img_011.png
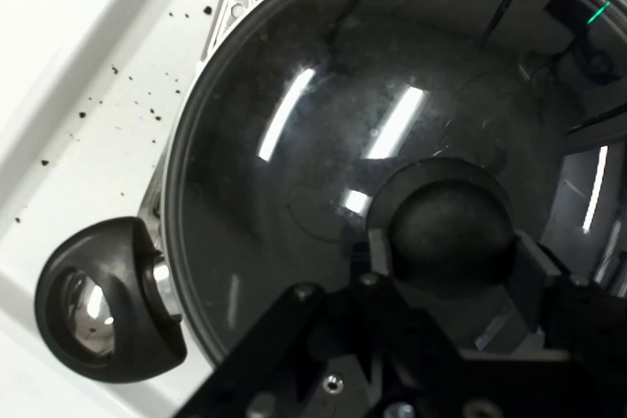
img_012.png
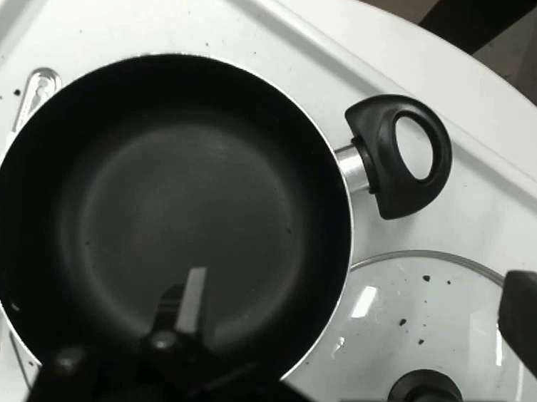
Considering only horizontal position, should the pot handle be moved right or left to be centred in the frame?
Left.
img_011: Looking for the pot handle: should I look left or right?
Left.
